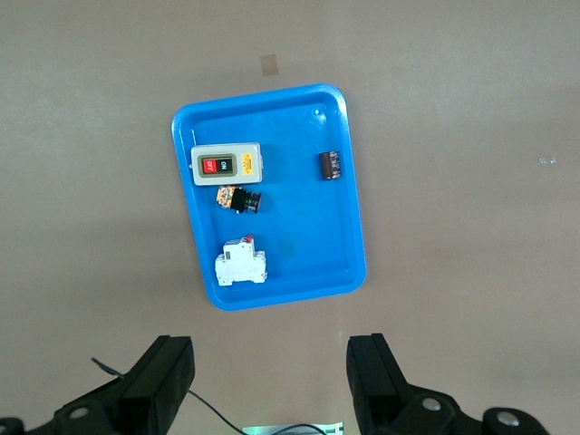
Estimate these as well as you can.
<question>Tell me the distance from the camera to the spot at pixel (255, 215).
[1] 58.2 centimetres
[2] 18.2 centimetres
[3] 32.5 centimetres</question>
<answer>[1]</answer>
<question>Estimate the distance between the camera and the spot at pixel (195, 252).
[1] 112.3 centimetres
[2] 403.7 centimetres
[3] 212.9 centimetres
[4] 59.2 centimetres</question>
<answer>[4]</answer>
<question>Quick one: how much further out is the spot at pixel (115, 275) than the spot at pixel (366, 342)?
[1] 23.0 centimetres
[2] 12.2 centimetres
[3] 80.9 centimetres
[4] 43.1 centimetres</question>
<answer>[4]</answer>
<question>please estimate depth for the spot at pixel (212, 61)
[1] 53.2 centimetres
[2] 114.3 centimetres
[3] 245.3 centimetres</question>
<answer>[1]</answer>
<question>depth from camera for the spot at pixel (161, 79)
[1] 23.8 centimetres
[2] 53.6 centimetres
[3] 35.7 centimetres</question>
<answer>[2]</answer>
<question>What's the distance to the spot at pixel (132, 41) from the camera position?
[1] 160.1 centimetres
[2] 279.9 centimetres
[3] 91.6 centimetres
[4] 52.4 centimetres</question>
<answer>[4]</answer>
